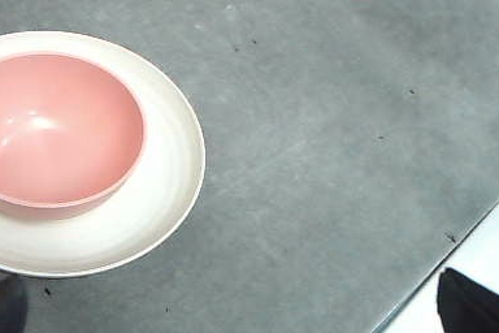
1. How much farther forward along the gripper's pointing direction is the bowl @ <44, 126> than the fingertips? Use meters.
0.304 m
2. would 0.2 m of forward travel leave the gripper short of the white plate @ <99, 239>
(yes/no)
yes
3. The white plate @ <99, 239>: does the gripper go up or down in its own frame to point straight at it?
down
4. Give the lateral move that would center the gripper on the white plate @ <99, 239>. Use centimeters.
9.2 cm to the left
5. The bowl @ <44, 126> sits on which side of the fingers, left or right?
left
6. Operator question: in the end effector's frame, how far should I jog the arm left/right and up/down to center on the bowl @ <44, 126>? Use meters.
0.140 m to the left, then 0.067 m down
